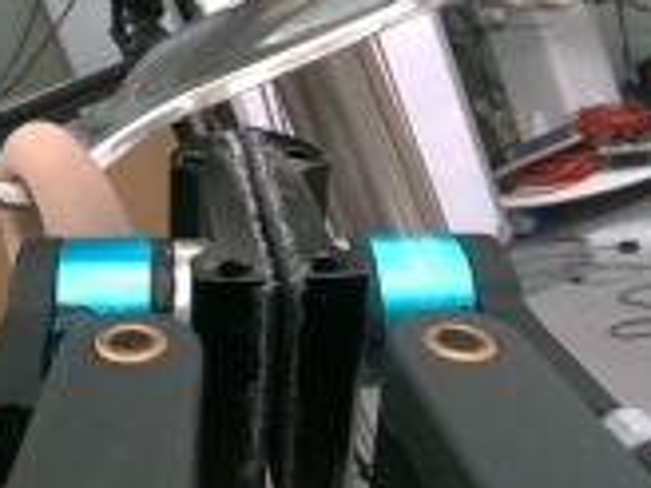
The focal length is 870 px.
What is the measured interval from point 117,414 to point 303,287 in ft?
0.099

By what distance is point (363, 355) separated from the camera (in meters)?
0.091

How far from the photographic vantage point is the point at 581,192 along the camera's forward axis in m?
2.844

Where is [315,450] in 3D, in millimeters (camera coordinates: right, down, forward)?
(-2, 22, 95)

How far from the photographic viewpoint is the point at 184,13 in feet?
4.155

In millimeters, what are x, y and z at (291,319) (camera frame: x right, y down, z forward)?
(-4, 7, 88)

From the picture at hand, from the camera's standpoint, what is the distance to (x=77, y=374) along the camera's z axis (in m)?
0.064

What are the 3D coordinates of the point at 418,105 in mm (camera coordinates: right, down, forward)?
(266, -417, 2648)

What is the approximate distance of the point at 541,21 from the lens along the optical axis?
2.954 meters

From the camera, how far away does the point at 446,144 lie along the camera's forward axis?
2720mm

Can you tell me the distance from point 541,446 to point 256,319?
3.2 centimetres

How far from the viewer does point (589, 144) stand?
2.988m

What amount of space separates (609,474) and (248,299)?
0.119ft

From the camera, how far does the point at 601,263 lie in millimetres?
2628

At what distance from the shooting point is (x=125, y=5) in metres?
1.219
